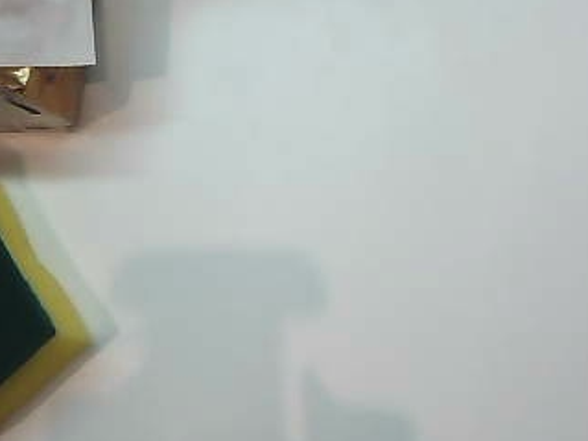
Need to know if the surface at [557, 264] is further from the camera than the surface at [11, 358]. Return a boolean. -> False
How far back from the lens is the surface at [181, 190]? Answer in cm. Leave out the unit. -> 37.7
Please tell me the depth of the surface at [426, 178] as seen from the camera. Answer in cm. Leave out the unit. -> 33.3
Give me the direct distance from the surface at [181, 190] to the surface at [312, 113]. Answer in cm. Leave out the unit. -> 6.9
